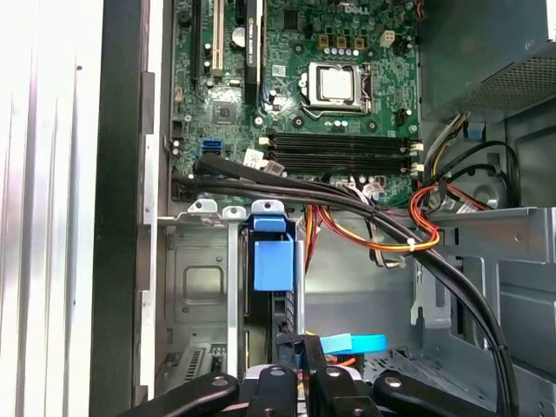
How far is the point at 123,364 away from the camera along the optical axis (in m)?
0.154

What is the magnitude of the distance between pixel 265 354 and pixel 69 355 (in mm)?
230

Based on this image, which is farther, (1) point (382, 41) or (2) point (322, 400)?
(1) point (382, 41)

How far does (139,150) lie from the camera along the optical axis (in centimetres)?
16.3

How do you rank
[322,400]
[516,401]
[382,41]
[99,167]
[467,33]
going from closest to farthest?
[322,400] < [99,167] < [516,401] < [467,33] < [382,41]

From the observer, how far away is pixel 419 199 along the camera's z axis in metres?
0.321

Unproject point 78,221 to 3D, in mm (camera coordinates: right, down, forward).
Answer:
(-188, 8, 320)

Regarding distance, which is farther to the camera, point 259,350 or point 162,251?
point 162,251

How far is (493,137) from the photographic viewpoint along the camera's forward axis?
368 millimetres

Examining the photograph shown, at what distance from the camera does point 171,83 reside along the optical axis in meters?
0.320

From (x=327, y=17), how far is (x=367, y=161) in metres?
0.152

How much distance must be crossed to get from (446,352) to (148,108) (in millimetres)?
308

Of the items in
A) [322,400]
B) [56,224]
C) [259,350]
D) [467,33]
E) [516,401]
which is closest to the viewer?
[322,400]

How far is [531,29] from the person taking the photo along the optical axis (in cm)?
22.6

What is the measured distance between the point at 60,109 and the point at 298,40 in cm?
24.0

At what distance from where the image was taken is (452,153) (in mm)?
358

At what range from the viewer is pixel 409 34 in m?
0.355

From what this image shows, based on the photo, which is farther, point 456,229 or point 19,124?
point 19,124

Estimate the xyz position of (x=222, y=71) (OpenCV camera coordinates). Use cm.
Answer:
(-5.3, -13.5, 32.7)

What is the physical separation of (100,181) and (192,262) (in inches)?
7.08

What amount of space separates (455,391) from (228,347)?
0.630 feet

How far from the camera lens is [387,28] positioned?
35.1 cm

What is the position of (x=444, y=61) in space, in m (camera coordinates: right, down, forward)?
(0.156, -0.143, 0.321)
